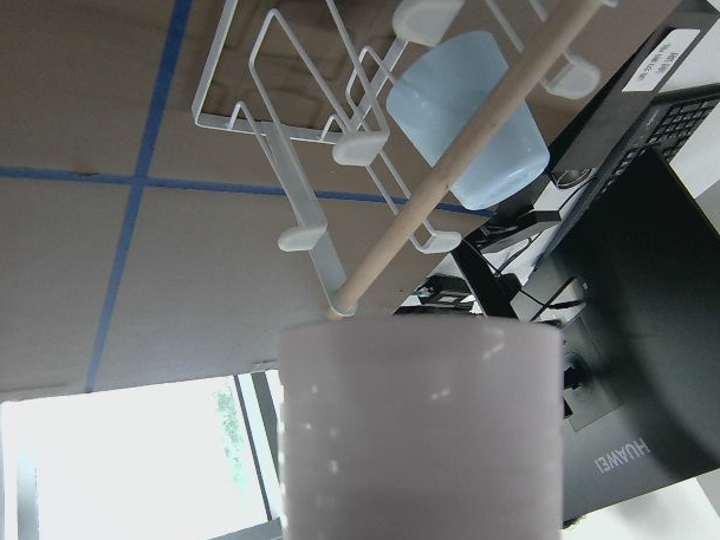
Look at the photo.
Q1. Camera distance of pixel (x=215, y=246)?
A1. 0.541 m.

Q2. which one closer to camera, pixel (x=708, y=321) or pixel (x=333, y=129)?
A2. Pixel (x=333, y=129).

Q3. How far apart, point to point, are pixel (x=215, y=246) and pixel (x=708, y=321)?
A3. 0.499 m.

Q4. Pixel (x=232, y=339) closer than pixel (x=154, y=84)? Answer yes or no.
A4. No.

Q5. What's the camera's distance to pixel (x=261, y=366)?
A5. 0.828 m.

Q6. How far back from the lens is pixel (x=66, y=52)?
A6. 0.331 m.

